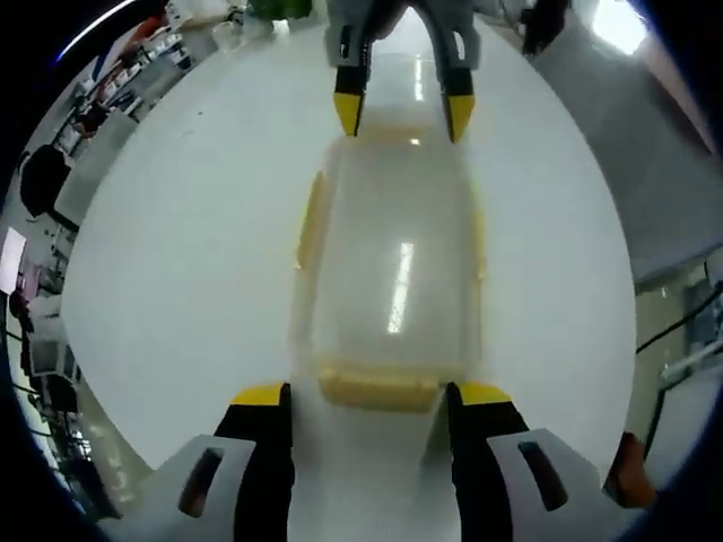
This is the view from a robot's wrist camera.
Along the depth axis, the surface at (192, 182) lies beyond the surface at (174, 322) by five centimetres.
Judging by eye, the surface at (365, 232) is fifteen centimetres from the camera.
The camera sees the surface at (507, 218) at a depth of fifteen centimetres.
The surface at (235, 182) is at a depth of nineteen centimetres.
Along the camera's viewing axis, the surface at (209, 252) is seventeen centimetres out.
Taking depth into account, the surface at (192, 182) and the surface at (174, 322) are sixteen centimetres apart.
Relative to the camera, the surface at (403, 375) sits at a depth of twelve centimetres.
